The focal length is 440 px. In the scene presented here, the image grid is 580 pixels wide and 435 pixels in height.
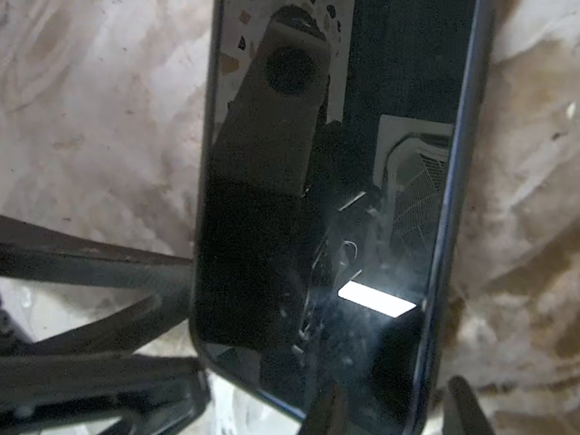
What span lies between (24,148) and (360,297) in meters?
0.149

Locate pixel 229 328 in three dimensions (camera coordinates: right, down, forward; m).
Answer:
(-0.015, 0.028, 0.136)

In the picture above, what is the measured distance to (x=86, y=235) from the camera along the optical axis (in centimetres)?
18.2

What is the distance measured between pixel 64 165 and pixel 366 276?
4.95 inches

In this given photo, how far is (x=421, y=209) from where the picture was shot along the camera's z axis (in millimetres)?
101

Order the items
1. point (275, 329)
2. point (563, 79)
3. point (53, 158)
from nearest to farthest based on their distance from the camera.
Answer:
point (563, 79) → point (275, 329) → point (53, 158)

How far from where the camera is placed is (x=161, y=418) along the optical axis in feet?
0.380

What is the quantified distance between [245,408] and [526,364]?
0.291 feet

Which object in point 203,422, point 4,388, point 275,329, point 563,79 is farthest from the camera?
point 203,422

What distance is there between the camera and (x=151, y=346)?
170 millimetres

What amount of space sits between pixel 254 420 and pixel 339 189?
0.078 metres

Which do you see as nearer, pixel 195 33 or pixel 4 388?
pixel 4 388

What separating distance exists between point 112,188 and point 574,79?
150 mm

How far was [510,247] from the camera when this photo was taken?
0.093 metres

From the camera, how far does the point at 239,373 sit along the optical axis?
0.137m

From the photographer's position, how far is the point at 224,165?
125 millimetres

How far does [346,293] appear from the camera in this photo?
11.7cm

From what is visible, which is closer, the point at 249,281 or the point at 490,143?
the point at 490,143

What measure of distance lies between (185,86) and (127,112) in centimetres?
2.7

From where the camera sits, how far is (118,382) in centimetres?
10.8

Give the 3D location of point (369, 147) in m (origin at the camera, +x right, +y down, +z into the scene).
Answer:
(0.020, -0.017, 0.106)

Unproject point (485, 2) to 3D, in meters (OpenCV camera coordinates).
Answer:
(0.041, -0.042, 0.080)
